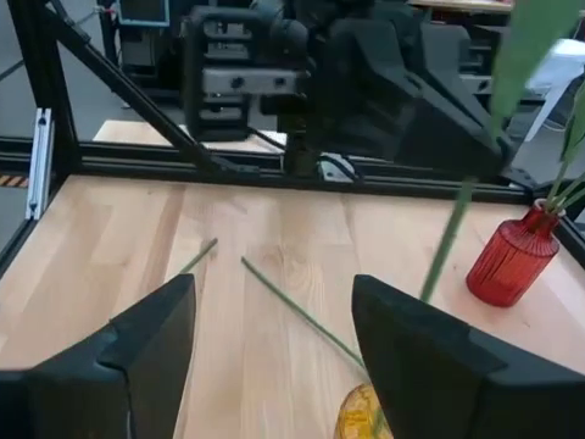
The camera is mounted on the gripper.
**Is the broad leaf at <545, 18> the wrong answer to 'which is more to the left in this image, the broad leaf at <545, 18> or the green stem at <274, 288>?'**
yes

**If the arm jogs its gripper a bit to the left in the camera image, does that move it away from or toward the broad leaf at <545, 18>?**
away from

